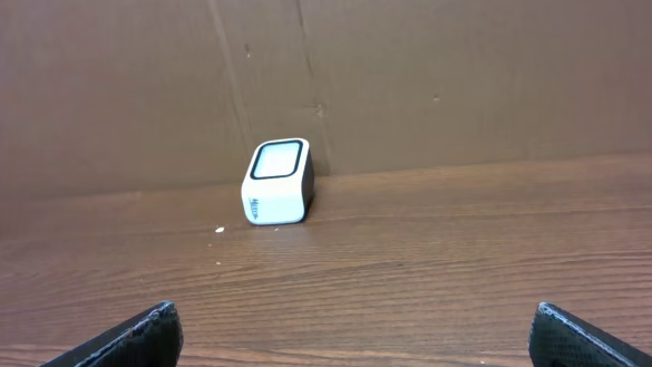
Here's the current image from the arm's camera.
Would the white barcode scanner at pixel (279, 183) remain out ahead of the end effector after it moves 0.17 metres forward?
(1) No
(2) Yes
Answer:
(2) Yes
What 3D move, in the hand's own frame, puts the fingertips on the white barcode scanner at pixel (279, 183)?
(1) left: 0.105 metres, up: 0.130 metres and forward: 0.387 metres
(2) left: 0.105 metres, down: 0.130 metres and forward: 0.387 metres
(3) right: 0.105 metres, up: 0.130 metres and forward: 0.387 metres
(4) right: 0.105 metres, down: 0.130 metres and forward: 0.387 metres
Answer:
(2) left: 0.105 metres, down: 0.130 metres and forward: 0.387 metres
